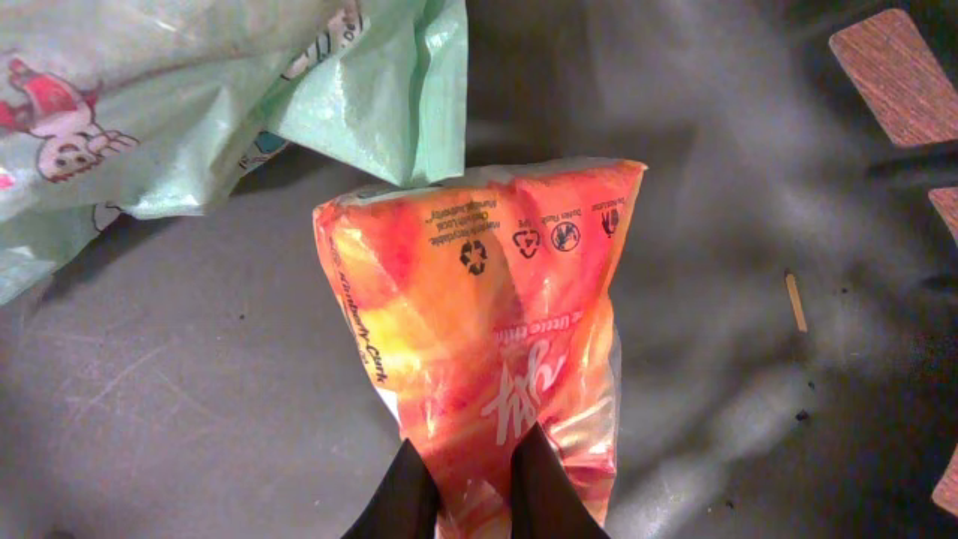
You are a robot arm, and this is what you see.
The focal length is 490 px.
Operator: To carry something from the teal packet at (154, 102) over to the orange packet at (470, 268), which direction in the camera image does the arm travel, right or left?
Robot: Right.
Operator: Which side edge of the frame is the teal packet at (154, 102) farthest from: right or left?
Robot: Right.
